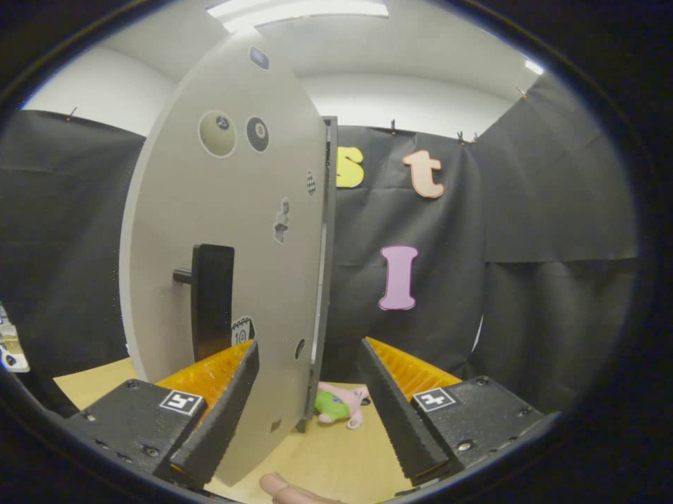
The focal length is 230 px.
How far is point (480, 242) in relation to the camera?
0.91 metres

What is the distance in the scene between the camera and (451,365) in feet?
2.90

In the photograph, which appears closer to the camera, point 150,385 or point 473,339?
point 150,385

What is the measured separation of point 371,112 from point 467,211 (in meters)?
0.83

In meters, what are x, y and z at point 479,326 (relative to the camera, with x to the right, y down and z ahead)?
(0.692, 0.382, 0.874)

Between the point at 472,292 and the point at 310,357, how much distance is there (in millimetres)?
821

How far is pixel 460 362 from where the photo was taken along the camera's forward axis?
0.88 meters

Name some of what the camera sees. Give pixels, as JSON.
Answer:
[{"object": "wooden table", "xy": [329, 462]}, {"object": "cabinet door", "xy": [227, 231]}]

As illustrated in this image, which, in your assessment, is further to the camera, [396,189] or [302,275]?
[396,189]

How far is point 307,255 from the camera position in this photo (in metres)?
0.36

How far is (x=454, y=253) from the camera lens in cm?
91.7

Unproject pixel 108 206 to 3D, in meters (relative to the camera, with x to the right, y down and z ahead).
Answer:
(-1.131, -0.292, 0.704)

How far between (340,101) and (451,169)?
0.84 meters

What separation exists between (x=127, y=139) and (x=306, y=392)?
5.136 feet

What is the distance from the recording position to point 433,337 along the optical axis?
904 millimetres

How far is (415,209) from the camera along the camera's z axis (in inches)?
36.85

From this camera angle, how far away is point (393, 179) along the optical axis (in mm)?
949

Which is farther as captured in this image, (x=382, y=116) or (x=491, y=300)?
(x=382, y=116)
